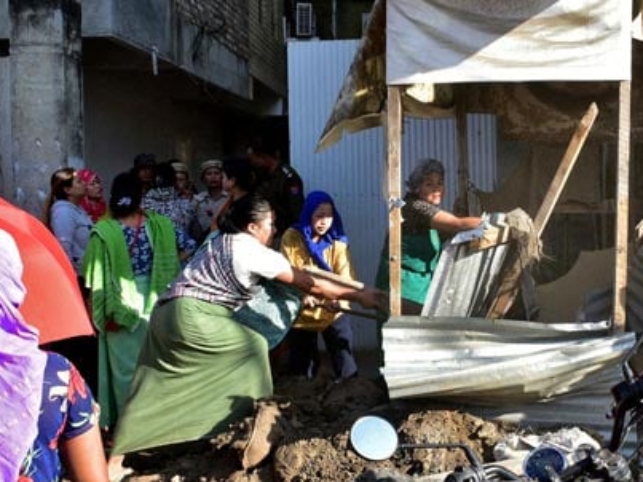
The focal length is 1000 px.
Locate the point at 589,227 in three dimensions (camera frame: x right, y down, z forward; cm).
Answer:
(174, -9, 642)

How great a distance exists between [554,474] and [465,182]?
5206mm

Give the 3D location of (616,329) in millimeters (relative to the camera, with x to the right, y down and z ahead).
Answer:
(1540, 462, 5147)

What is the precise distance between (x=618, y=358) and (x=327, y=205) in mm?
2457

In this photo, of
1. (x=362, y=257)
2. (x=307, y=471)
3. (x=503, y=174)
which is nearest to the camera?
(x=307, y=471)

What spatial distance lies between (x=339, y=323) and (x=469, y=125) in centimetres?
175

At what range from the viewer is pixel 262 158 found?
784 centimetres

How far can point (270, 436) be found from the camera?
5.33 meters

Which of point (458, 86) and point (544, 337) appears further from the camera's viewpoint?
point (458, 86)

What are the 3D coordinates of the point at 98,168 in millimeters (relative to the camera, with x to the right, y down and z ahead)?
(-2517, -817, 11485)

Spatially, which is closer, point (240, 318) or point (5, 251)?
point (5, 251)

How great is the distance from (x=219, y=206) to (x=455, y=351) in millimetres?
3068

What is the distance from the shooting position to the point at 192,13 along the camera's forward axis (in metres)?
12.6

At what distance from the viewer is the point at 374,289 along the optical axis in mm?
5799

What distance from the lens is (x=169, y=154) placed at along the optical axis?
556 inches

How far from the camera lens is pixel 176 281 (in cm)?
569

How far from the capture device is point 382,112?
644cm

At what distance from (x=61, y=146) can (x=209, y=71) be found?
4554 millimetres

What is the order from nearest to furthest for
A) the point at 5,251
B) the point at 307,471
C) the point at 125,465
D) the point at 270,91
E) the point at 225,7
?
the point at 5,251
the point at 307,471
the point at 125,465
the point at 225,7
the point at 270,91

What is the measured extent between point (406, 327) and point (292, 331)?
5.71ft

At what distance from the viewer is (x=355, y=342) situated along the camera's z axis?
8352 mm

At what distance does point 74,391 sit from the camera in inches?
96.5

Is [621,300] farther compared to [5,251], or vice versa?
[621,300]
